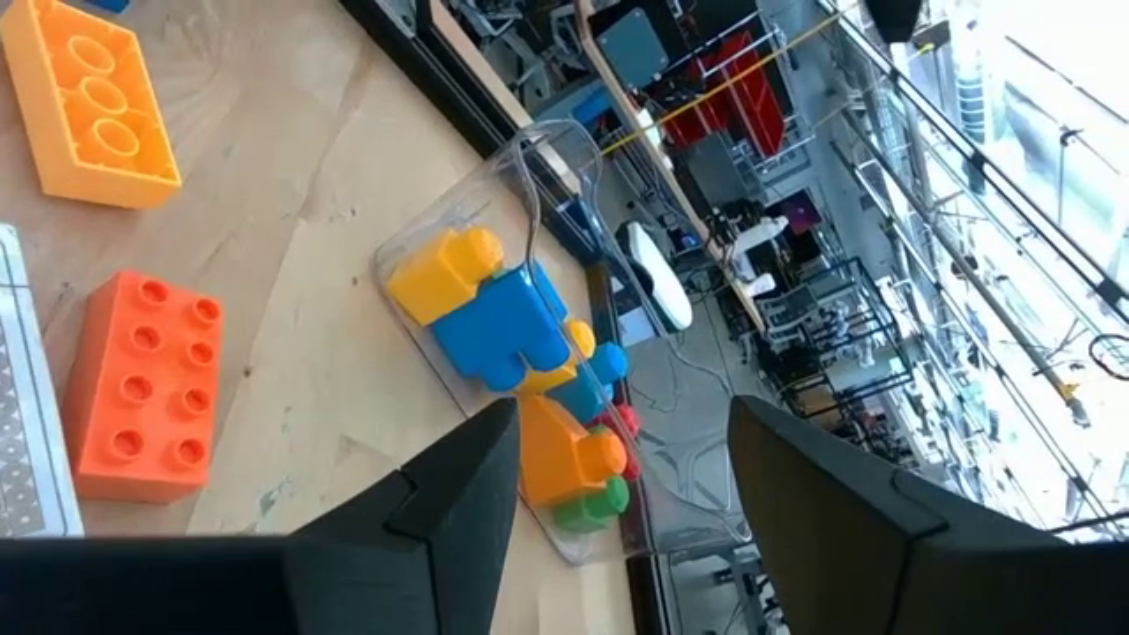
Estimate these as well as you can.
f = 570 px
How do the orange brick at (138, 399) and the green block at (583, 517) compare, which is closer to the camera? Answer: orange brick
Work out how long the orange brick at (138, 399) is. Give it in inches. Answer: 2.6
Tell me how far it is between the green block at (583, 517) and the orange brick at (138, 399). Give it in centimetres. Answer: 24.5
